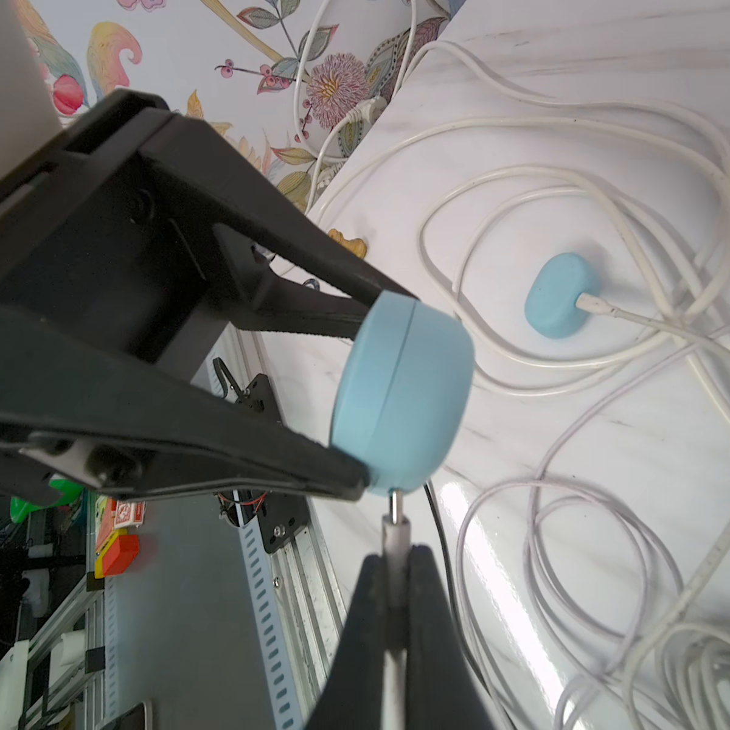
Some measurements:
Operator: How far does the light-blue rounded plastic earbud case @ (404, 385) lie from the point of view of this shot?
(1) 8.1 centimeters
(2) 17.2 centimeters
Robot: 1
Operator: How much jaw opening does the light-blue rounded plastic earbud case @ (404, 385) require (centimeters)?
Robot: 2.6 centimeters
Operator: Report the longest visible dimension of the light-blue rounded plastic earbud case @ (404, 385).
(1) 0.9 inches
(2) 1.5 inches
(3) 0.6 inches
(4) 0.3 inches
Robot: 2
